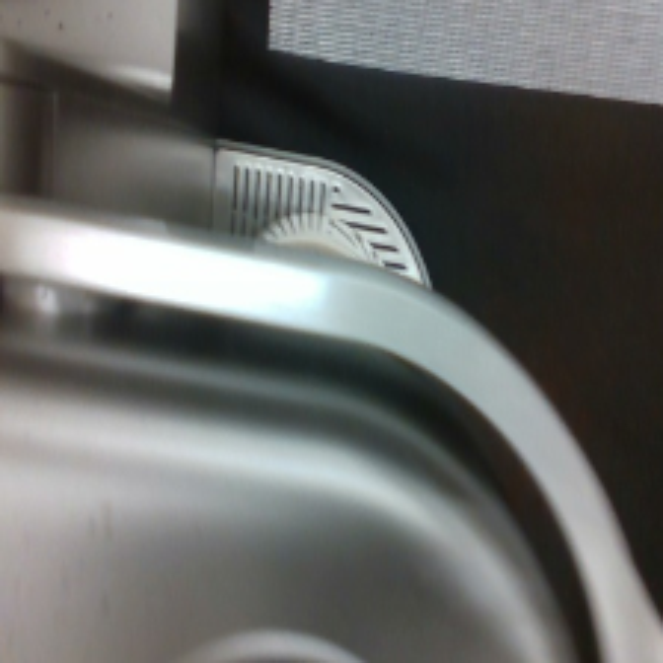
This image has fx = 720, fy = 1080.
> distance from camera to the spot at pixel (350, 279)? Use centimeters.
11.1
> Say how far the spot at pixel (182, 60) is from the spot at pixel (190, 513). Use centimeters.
19.9
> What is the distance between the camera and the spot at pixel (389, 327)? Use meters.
0.110
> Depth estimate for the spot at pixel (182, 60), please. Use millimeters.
277
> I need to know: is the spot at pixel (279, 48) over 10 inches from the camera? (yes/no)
Yes
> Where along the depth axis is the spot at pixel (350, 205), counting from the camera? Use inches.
14.9
